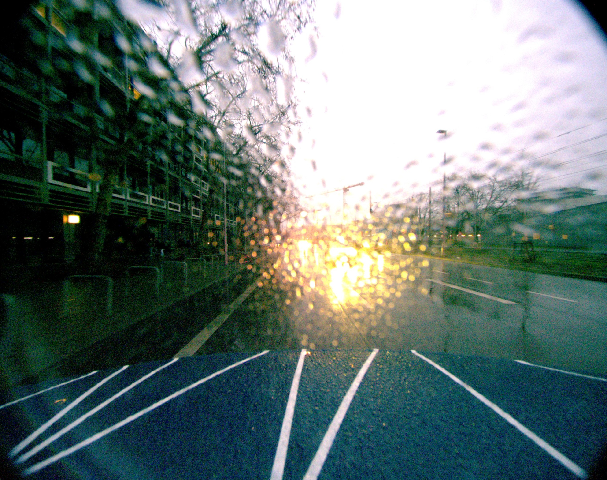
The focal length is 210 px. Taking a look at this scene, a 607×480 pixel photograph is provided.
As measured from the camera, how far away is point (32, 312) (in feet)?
16.6

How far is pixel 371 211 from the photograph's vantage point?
114 feet

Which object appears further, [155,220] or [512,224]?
[512,224]

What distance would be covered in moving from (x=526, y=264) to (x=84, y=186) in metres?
25.3

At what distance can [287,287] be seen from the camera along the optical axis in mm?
7484

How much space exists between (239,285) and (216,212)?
31.8 meters

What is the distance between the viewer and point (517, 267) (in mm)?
9495

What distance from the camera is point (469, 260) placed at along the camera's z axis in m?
12.4

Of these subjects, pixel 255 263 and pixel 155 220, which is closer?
pixel 255 263

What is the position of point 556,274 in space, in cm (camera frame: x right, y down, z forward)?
(914, 118, 775)

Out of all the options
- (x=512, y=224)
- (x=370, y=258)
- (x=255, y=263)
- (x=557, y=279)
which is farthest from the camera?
(x=512, y=224)

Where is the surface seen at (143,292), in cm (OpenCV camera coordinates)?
(-540, 167, 713)

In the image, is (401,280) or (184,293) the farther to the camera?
(401,280)

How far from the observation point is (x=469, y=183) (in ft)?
167

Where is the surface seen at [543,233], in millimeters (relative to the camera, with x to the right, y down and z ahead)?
(41360, -1536, 36943)

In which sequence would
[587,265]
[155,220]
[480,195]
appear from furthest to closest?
1. [480,195]
2. [155,220]
3. [587,265]

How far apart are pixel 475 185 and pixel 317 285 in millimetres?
75692

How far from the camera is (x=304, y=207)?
2322 inches

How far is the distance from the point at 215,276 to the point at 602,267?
56.7 ft

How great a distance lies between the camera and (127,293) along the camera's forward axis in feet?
22.8

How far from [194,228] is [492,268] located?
3005cm

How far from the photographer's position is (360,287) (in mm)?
7215

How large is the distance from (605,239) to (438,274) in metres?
40.7
